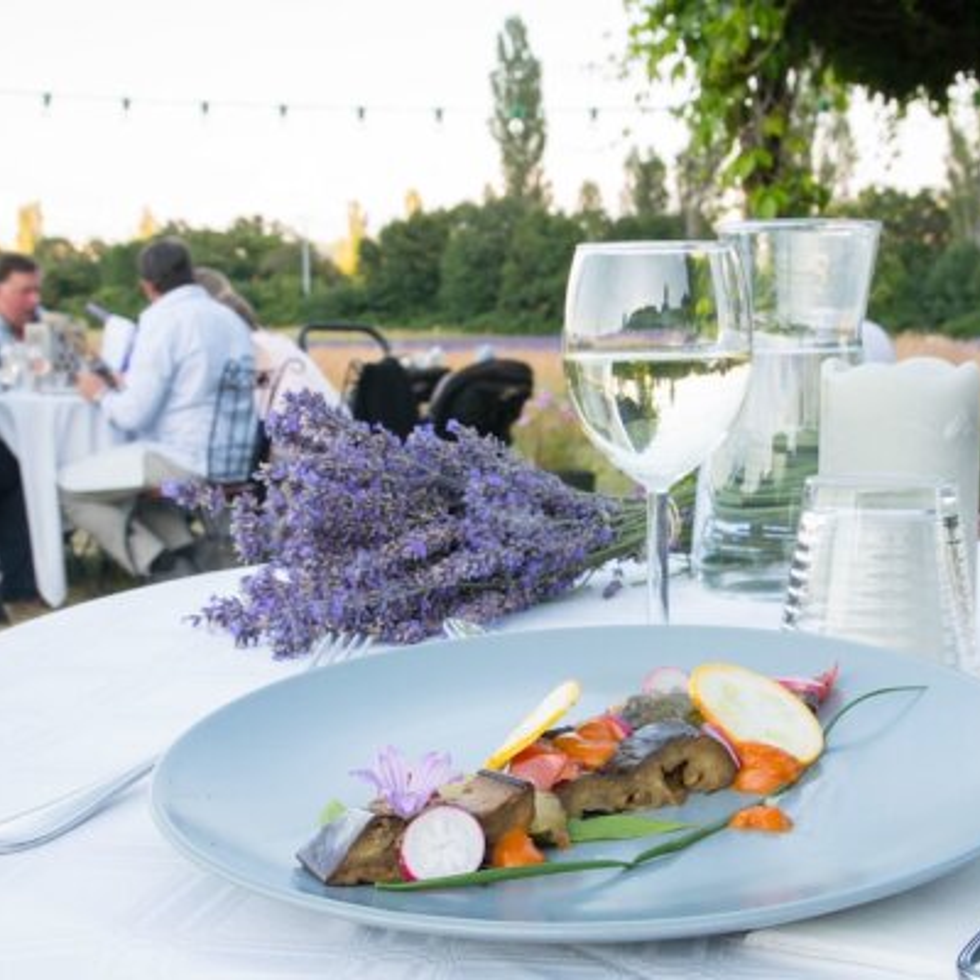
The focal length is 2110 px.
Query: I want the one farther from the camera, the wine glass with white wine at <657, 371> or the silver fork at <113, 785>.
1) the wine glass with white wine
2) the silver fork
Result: 1
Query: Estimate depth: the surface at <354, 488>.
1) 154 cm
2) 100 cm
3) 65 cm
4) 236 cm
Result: 2
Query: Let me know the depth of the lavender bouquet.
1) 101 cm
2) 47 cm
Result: 1
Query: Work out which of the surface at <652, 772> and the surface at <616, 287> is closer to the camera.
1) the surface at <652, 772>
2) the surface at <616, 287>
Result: 1
